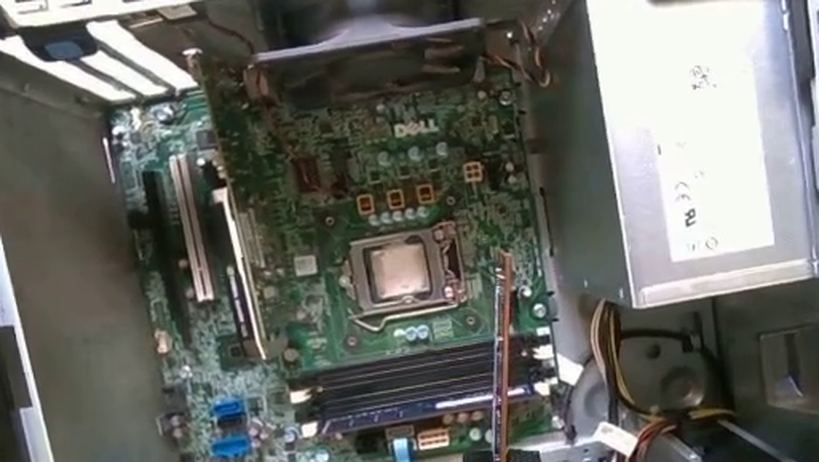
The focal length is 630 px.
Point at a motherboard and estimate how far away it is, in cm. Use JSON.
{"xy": [316, 246], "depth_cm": 38.9}
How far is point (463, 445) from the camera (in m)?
0.400
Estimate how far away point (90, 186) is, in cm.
35.1
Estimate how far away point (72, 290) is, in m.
0.316
